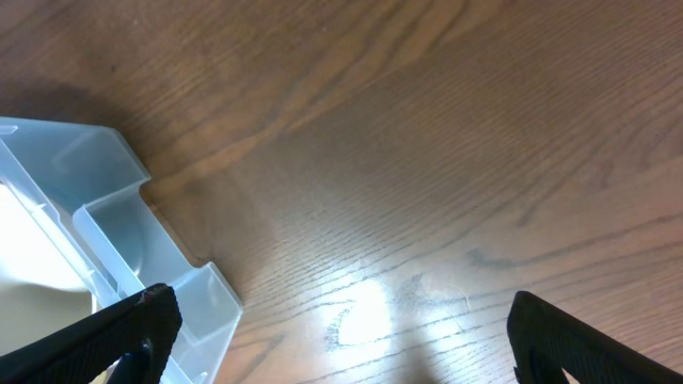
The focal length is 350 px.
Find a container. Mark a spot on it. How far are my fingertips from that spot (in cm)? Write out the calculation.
Where the fingertips would meet: at (337, 317), depth ~ 9.5 cm
Container: at (75, 175), depth ~ 27.6 cm
Ahead = object depth - fingertip depth = 27.6 - 9.5 = 18.1 cm
Right of the fingertips ~ -21.2 cm
Down from the fingertips ~ -4.7 cm
Distance = sqrt(ahead**2 + right**2 + down**2) = sqrt(18.1**2 + (-21.2)**2 + (-4.7)**2) = 28.3 cm
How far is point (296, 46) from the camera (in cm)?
30.4
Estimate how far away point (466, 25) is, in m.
0.288
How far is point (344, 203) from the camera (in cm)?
32.9
